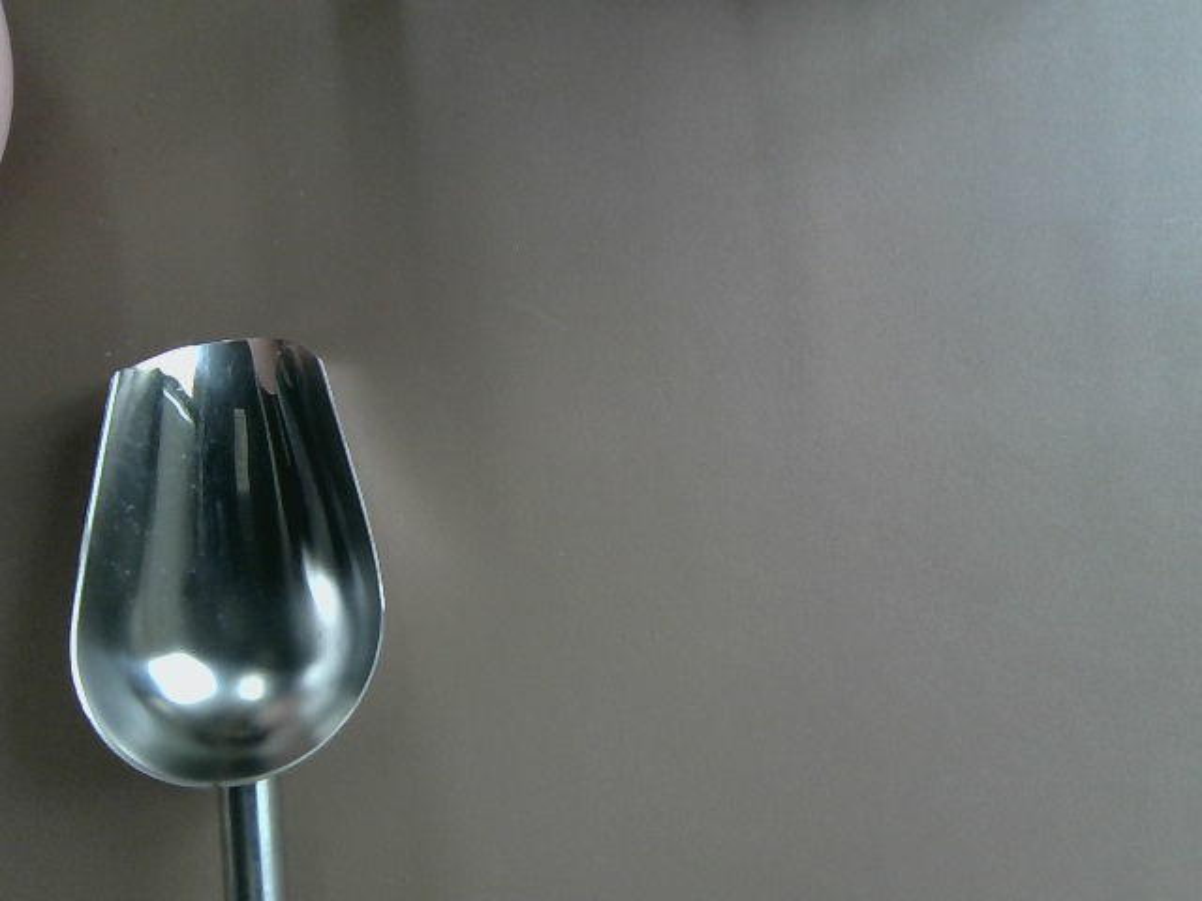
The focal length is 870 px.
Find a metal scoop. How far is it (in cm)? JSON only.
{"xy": [228, 620], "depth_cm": 29.3}
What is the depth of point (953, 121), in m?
0.339
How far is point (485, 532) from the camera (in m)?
0.324
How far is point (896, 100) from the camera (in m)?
0.337
